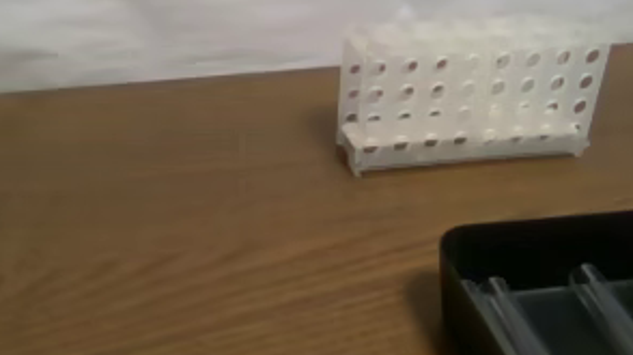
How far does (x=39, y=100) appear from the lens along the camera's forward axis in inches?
22.78

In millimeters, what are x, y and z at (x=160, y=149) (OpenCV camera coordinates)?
(-118, -21, 517)

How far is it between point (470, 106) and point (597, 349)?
196 mm

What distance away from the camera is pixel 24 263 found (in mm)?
394

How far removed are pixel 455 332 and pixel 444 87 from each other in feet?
0.644

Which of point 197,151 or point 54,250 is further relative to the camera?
point 197,151

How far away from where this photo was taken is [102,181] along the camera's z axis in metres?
0.474

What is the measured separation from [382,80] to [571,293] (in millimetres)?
178

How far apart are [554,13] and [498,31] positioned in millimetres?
240

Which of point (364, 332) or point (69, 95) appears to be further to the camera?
point (69, 95)

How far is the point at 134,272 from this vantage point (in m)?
0.394

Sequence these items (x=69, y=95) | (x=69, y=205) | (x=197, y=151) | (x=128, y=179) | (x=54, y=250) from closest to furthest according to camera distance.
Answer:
(x=54, y=250) → (x=69, y=205) → (x=128, y=179) → (x=197, y=151) → (x=69, y=95)

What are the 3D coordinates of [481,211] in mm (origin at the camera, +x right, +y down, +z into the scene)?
(106, 22, 465)

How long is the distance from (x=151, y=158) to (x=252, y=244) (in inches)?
5.05

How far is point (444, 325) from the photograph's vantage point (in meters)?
0.361

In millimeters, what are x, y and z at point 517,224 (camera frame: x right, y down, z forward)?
(103, 24, 371)

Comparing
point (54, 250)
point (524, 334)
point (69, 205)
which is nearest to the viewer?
point (524, 334)

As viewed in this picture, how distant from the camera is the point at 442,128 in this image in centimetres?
50.3

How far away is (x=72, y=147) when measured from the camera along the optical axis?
20.25 inches

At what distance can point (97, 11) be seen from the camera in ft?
1.906

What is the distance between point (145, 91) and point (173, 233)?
21.9 cm

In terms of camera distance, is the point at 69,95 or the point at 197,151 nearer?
the point at 197,151

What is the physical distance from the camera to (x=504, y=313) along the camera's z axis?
0.371 meters
